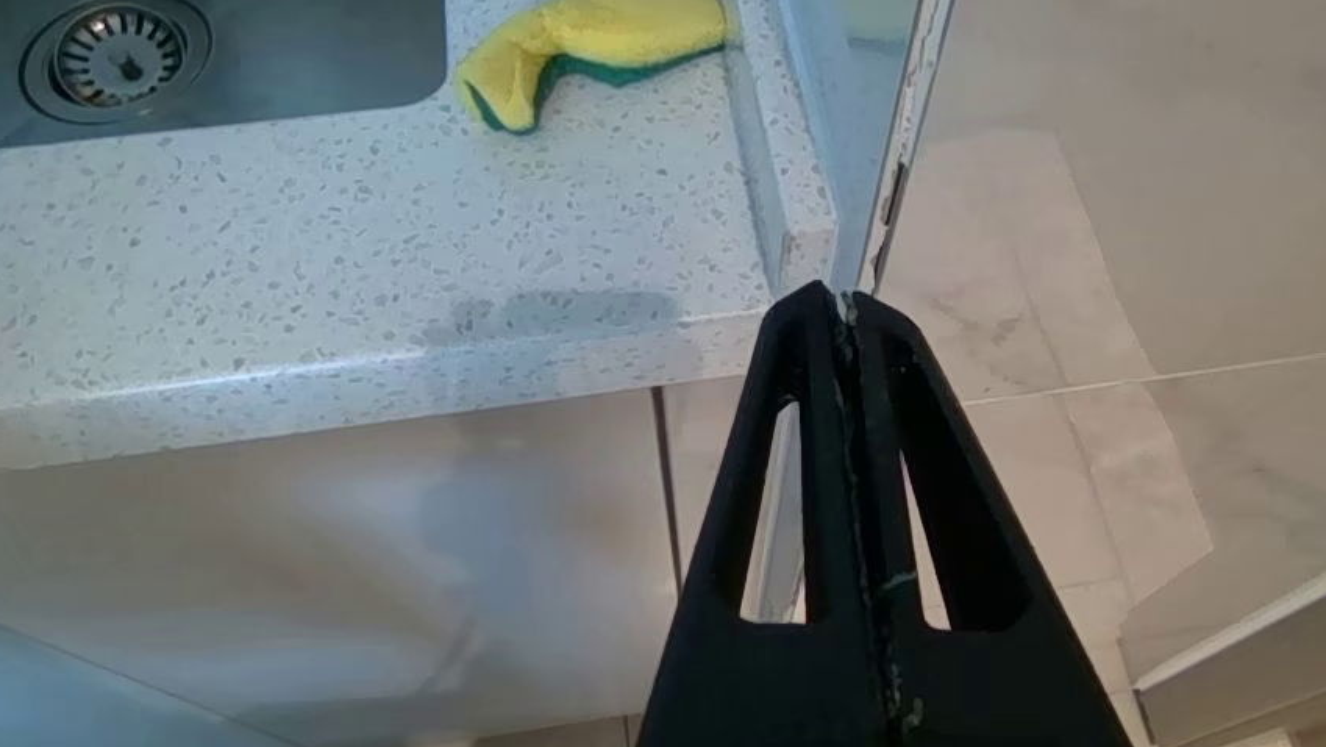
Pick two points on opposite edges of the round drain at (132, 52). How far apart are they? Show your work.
True span ≈ 11.9 cm
Edges: (22, 86), (209, 29)
Span in pixels = √((209 − 22)² + (86 − 29)²) = 195 px
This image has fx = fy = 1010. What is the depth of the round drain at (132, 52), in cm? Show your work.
Distance from the camera = focal length × true span ÷ span in pixels = 1010 × 11.9 ÷ 195 = 61.6 cm
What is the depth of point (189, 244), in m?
0.32
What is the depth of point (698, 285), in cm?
32.8
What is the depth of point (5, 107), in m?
0.62
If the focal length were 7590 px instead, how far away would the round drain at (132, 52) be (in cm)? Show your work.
Distance from the camera = focal length × true span ÷ span in pixels = 7590 × 11.9 ÷ 195 = 463.2 cm
